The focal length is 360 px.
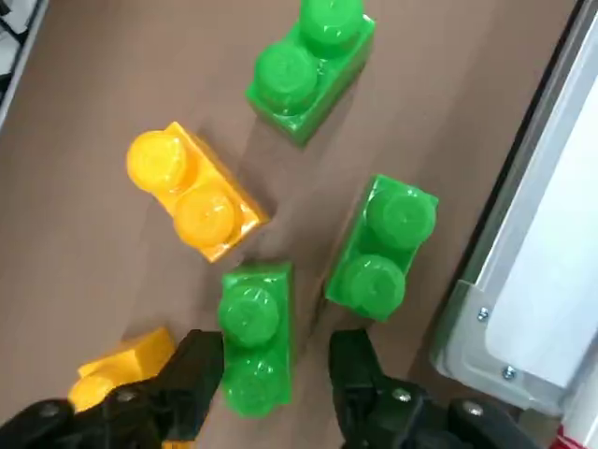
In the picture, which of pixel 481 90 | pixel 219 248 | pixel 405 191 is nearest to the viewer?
pixel 405 191

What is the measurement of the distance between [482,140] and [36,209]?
259mm

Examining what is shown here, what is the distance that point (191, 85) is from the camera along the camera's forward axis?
205 millimetres

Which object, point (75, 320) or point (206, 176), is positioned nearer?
point (206, 176)

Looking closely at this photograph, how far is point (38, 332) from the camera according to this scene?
8.46 inches

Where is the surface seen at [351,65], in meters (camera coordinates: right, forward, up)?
(0.024, 0.174, 0.078)

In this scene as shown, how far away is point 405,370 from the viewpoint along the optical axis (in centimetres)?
20.2

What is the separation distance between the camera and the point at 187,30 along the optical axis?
204 mm

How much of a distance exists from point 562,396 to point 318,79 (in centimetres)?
18.6

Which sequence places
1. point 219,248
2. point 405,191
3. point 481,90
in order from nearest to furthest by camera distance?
point 405,191
point 219,248
point 481,90

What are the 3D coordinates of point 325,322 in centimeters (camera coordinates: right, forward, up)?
(1.3, 20.4, -5.3)

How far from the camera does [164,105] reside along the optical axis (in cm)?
20.6

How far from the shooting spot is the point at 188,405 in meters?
0.10

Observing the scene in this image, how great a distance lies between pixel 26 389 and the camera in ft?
0.71

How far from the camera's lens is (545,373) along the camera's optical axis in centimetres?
17.2

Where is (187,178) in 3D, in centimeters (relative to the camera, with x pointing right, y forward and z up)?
(-5.0, 15.9, 2.2)

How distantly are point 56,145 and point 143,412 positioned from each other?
0.19m

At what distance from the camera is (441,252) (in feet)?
0.65

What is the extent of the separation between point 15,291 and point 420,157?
0.25 metres

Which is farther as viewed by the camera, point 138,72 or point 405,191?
point 138,72

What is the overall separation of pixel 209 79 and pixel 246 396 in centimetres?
16.7

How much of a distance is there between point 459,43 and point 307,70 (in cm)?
10.3
